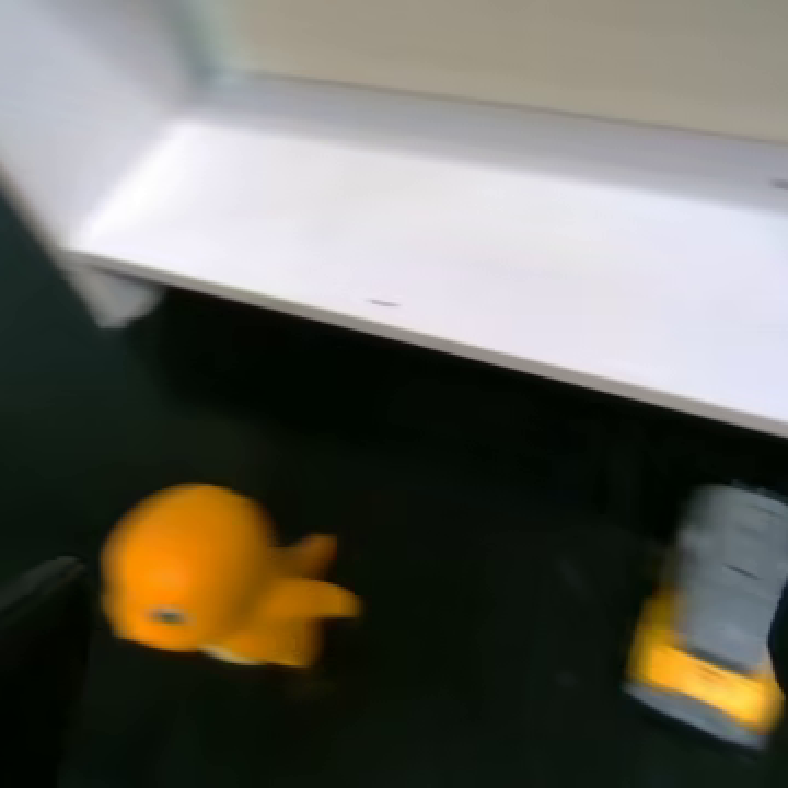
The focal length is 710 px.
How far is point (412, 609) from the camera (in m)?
0.384
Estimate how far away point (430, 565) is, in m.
0.397
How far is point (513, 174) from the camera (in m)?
0.430
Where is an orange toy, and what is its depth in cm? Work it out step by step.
Pixel: (215, 592)
Edge pixels: (216, 656), (246, 497)
Apparent size = √((246 − 216)² + (656 − 497)²) = 162 px
True size ≈ 6.8 cm
Depth = focal length × true size ÷ apparent size = 710 × 6.8 ÷ 162 = 29.8 cm
